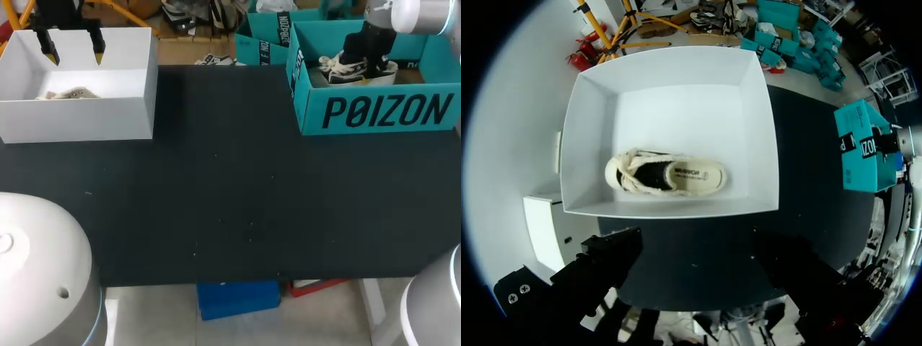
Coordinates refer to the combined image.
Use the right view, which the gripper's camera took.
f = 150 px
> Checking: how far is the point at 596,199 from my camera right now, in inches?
12.6
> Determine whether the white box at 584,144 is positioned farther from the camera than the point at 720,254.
no
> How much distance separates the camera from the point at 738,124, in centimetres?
34.0
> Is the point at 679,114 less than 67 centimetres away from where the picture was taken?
yes
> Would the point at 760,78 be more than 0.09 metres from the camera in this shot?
yes
